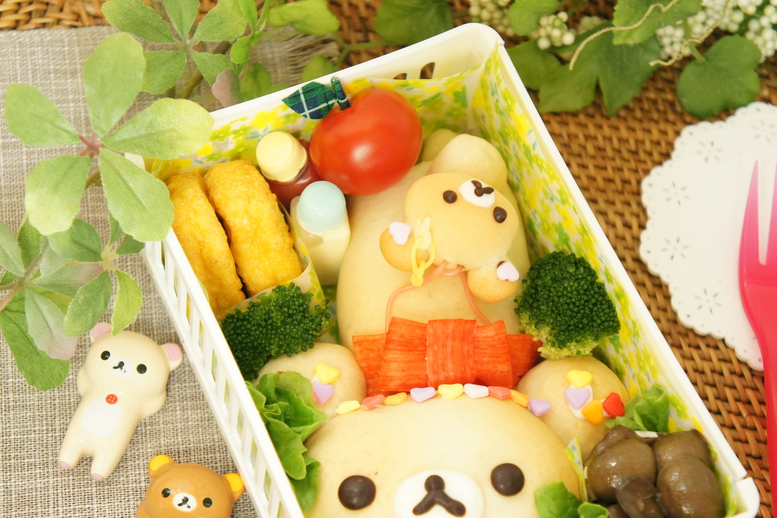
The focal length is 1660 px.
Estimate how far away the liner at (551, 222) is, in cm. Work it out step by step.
Opposite edges: (215, 113), (739, 493)
Actual span ~ 18.5 cm
Span in pixels = sqrt((739 - 215)**2 + (493 - 113)**2) = 647 px
Distance from the camera = focal length * actual span / span in pixels = 1660 * 18.5 / 647 = 47.5 cm
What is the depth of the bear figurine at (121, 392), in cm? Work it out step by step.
Opposite edges: (140, 333), (95, 480)
Actual span ~ 4.5 cm
Span in pixels = sqrt((140 - 95)**2 + (480 - 333)**2) = 154 px
Distance from the camera = focal length * actual span / span in pixels = 1660 * 4.5 / 154 = 48.5 cm
